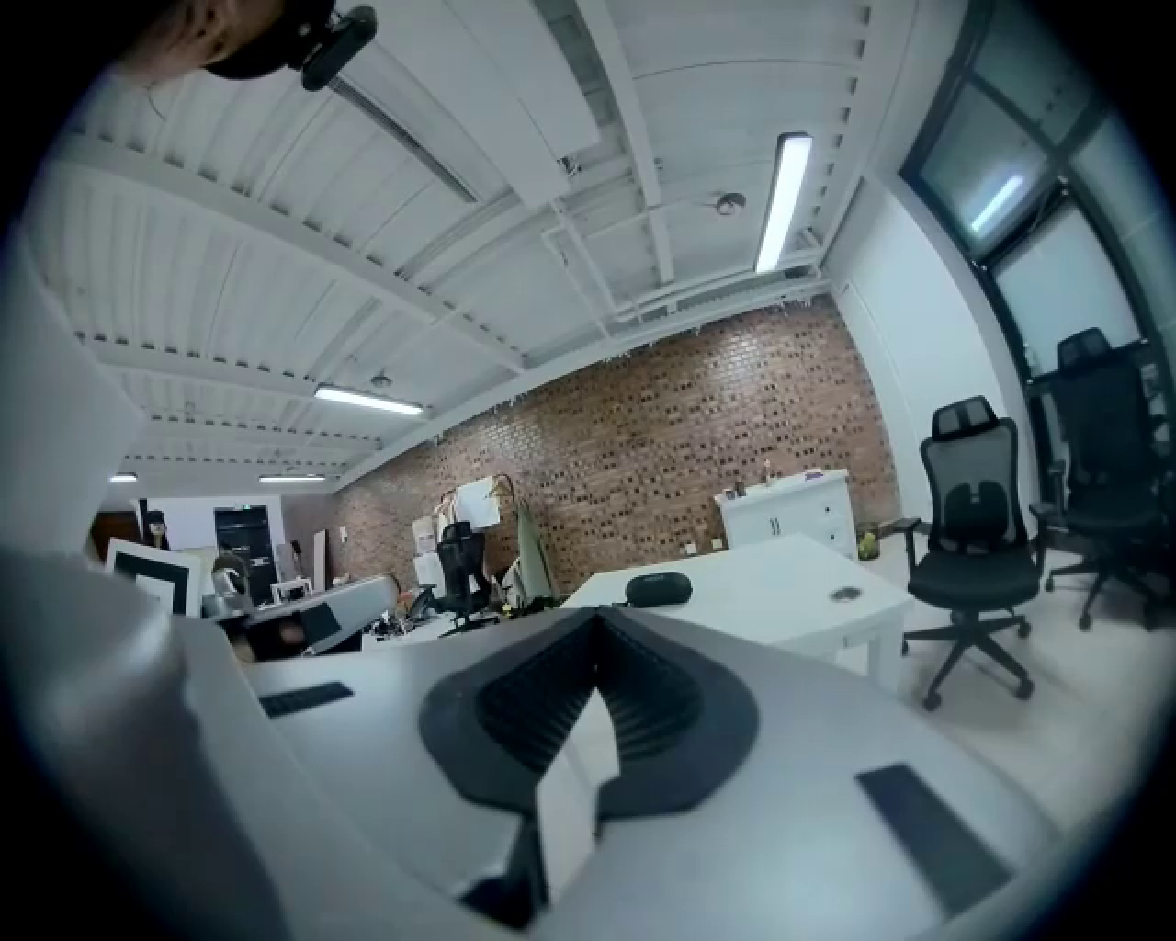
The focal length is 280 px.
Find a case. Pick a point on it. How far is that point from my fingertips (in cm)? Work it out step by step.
Where the fingertips would meet: at (577, 602), depth: about 10.7 cm
Case: at (656, 590), depth: about 64.1 cm
Ahead = object depth - fingertip depth = 64.1 - 10.7 = 53.4 cm
Right of the fingertips: about 16.0 cm
Down from the fingertips: about 23.7 cm
Straight-line distance = sqrt(ahead^2 + right^2 + down^2) = sqrt(53.4^2 + 16.0^2 + 23.7^2) = 60.6 cm
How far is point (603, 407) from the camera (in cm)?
280.4
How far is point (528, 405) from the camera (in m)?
3.112
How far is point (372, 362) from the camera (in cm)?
233.2
